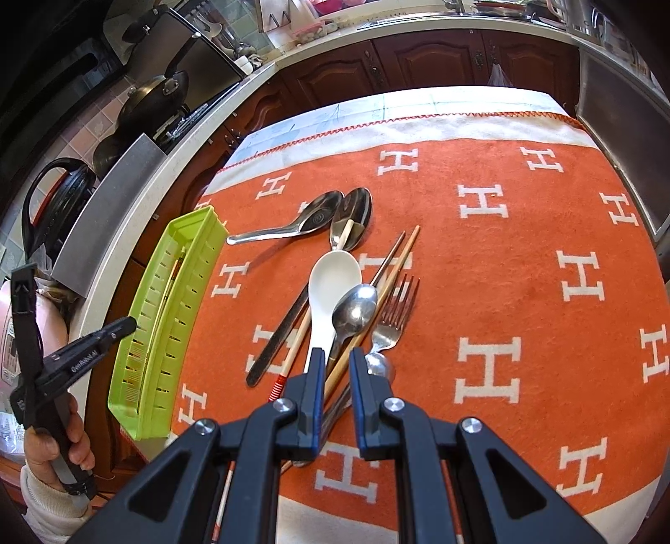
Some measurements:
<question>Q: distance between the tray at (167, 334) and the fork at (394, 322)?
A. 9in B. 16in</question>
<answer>A</answer>
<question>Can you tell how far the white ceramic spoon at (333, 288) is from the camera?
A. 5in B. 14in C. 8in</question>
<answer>C</answer>
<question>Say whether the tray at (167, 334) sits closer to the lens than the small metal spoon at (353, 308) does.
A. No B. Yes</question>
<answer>A</answer>
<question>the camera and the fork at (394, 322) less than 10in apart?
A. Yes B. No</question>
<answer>A</answer>
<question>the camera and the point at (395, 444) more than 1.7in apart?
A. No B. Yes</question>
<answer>B</answer>
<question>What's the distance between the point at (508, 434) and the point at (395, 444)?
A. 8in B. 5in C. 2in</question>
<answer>B</answer>
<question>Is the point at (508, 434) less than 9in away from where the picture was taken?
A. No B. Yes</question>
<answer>B</answer>
